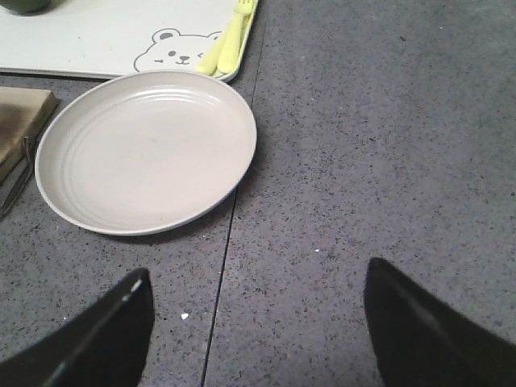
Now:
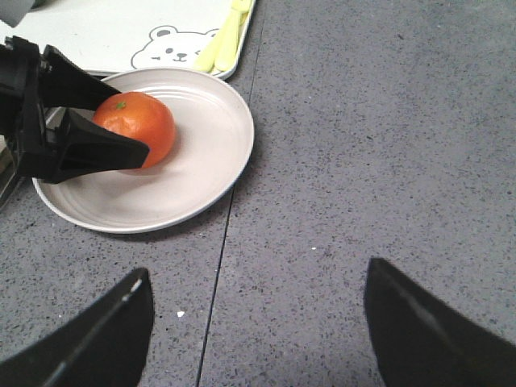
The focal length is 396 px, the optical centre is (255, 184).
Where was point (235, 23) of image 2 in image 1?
[237, 26]
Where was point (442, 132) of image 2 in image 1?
[445, 134]
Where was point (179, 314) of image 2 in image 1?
[183, 316]
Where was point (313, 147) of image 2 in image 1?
[315, 149]
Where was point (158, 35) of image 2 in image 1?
[161, 37]
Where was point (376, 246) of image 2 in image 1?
[379, 248]
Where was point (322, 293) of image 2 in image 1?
[325, 295]
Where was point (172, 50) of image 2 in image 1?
[174, 53]
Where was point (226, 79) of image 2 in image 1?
[228, 81]
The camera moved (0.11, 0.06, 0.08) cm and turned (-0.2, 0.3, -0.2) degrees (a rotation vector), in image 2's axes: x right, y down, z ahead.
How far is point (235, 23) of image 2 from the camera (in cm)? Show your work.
In image 1: (237, 26)
Lens distortion: small
Without the rotation = (237, 26) rotated by (0.2, -0.3, 0.2) degrees = (235, 24)
Parallax in y = 24 − 23 = 1 px, too small to triangulate
Depth ≈ 48.5 cm
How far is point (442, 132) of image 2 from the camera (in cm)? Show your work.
In image 1: (445, 134)
Lens distortion: small
Without the rotation = (445, 134) rotated by (0.2, -0.3, 0.2) degrees = (443, 133)
Parallax in x = 443 − 442 = 1 px, too small to triangulate
Depth ≈ 38.6 cm
